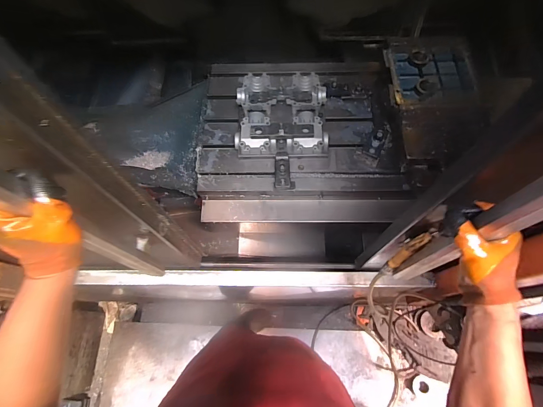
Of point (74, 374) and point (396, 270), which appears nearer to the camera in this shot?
point (396, 270)

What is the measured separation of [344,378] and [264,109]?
46.32 inches

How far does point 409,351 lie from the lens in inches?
53.90

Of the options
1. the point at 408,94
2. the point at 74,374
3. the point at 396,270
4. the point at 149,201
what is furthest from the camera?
the point at 74,374

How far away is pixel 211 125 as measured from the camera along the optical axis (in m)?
1.105

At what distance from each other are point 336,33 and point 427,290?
150.5cm

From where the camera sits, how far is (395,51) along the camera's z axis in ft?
3.083

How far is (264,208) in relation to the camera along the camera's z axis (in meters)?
1.042

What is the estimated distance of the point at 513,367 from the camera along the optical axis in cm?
36.7

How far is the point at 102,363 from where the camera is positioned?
5.360ft

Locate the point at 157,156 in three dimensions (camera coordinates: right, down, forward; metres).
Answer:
(-0.461, -0.188, 1.234)

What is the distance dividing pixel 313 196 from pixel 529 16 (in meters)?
1.407

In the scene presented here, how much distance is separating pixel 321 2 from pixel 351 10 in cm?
17.6

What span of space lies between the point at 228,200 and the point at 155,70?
1.341m

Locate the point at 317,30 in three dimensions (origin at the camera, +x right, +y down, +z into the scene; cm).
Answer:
(26.3, -98.7, 174.8)

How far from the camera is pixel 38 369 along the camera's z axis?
0.357m

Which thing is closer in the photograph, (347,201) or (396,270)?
(396,270)

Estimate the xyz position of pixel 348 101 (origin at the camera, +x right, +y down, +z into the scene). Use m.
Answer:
(0.281, -0.370, 1.112)

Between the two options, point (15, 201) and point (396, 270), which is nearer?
point (15, 201)

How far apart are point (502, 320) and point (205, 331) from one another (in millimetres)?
1315

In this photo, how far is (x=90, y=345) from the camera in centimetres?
153.0

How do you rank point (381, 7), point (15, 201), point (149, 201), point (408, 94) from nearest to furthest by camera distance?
point (15, 201) < point (149, 201) < point (408, 94) < point (381, 7)

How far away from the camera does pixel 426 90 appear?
870mm
